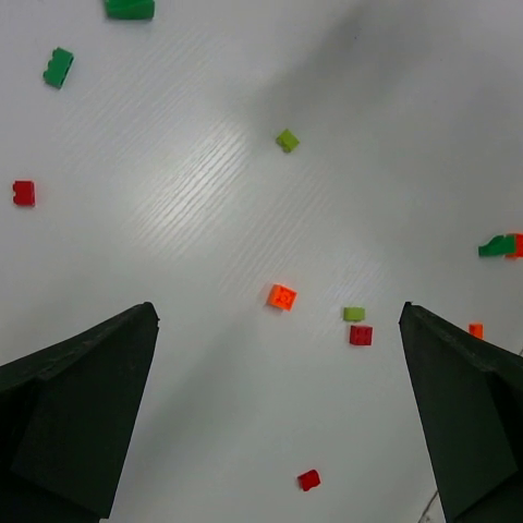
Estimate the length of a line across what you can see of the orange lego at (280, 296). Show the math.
Real size ~ 2.1 cm
Edge pixels: (269, 293), (295, 301)
Size in pixels = sqrt((295 - 269)**2 + (301 - 293)**2) = 27 px
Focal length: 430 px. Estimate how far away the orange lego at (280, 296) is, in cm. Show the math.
Depth = focal length * real size / size in pixels = 430 * 2.1 / 27 = 33.4 cm
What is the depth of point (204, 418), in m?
0.322
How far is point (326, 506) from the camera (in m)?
0.357
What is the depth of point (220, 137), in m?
0.325
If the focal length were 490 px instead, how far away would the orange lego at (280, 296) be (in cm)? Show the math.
Depth = focal length * real size / size in pixels = 490 * 2.1 / 27 = 38.1 cm
